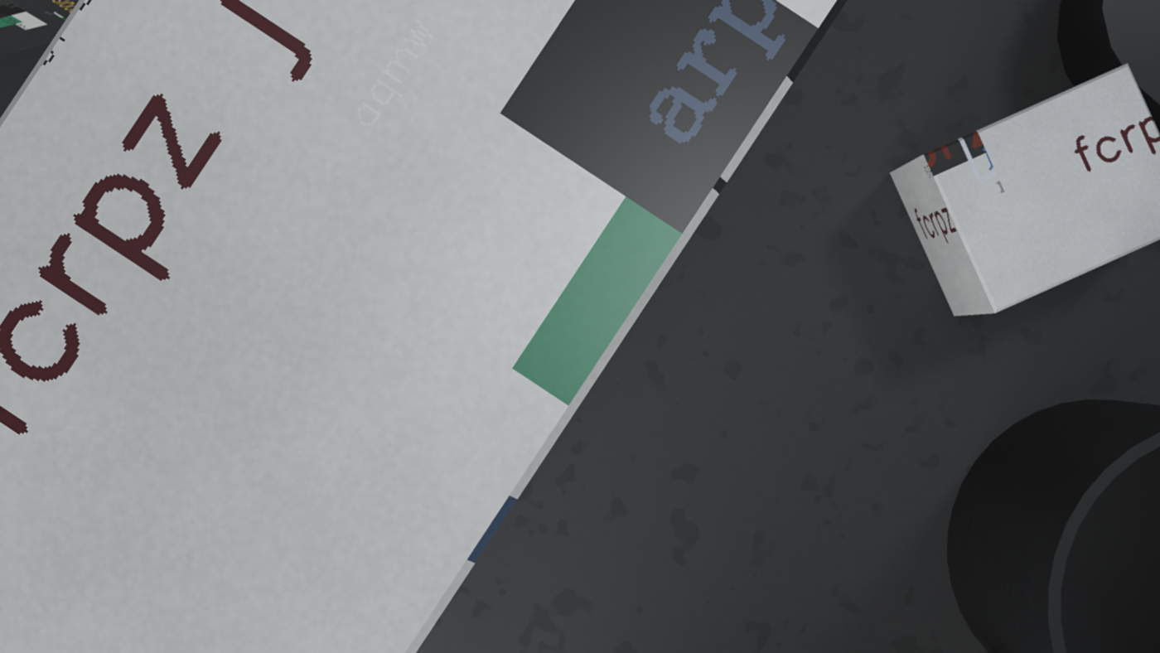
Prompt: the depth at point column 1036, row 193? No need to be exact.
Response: approx. 0.36 meters

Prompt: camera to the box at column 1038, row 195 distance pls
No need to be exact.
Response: approx. 0.36 meters

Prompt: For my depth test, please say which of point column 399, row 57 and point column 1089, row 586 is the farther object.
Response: point column 1089, row 586

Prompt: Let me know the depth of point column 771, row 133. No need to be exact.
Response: approx. 0.41 meters

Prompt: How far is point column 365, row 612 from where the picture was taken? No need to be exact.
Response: approx. 0.12 meters

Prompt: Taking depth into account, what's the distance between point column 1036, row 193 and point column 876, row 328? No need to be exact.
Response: approx. 0.07 meters

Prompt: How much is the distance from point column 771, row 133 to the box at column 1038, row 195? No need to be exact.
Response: approx. 0.08 meters

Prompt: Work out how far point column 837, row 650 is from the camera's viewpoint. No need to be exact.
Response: approx. 0.40 meters

